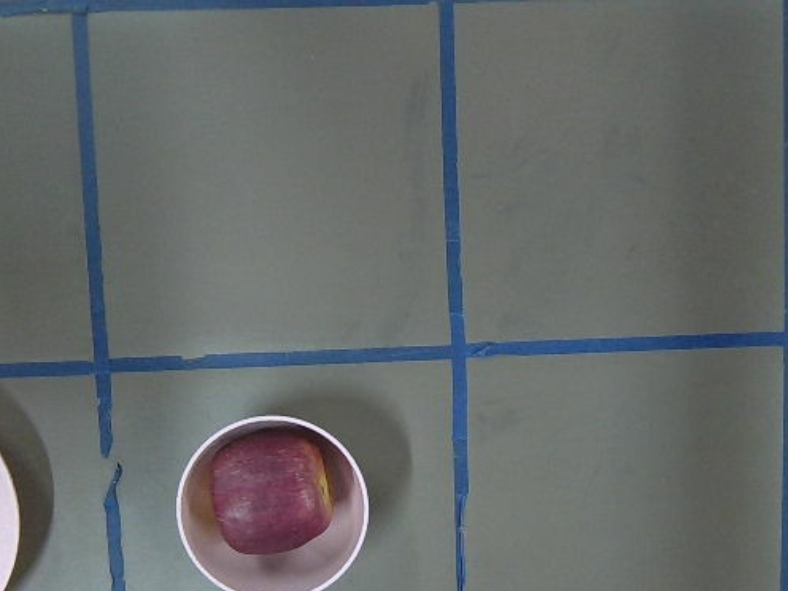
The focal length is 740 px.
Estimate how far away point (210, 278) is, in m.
0.500
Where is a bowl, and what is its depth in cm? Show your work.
Position in the image: (274, 579)
Edges: (177, 509), (367, 509)
Span in pixels = 367 - 177 = 190 px
Actual span ~ 11.9 cm
Depth = focal length * actual span / span in pixels = 740 * 11.9 / 190 = 46.3 cm
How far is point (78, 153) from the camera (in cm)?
48.9
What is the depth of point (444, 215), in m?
0.503
